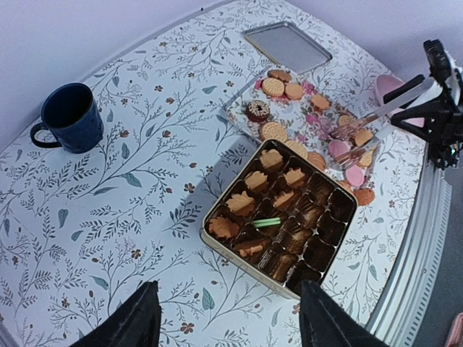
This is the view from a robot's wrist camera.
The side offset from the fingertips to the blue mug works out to 27.5 centimetres to the left.
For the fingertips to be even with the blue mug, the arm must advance 29.8 centimetres.
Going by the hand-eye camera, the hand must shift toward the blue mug up.
